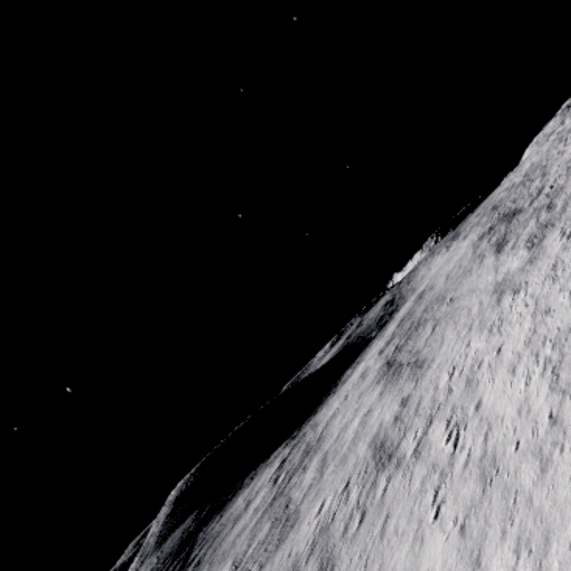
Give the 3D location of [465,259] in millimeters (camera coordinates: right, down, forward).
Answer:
(19047, -2679, 50524)

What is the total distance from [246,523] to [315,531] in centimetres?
2362

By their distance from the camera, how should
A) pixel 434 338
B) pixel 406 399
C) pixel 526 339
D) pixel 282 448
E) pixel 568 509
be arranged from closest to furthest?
pixel 568 509 → pixel 526 339 → pixel 406 399 → pixel 434 338 → pixel 282 448

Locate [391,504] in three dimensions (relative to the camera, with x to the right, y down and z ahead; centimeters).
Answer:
(481, 978, 2177)

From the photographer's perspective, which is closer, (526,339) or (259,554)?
(526,339)

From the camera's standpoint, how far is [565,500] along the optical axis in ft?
35.1

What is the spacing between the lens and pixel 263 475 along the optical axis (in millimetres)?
65283

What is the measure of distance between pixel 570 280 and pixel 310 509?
2401 cm

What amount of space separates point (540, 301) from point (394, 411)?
47.0ft

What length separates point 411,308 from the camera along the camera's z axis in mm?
62819

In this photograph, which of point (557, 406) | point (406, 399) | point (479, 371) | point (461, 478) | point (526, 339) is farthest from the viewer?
point (406, 399)

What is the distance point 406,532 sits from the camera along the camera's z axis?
1846 centimetres

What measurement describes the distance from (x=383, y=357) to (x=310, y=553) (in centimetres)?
2598

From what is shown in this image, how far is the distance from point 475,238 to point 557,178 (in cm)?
2047

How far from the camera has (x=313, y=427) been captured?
198 feet

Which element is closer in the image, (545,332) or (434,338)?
(545,332)

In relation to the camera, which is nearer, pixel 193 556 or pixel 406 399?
pixel 406 399

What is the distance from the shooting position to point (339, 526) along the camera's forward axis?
26.4 metres

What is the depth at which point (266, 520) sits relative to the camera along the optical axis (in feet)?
143

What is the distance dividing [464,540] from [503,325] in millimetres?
11663

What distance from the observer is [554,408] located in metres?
13.6

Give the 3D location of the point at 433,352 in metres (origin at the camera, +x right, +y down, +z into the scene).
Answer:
(10.22, 4.61, 33.17)

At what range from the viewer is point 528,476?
12834 mm
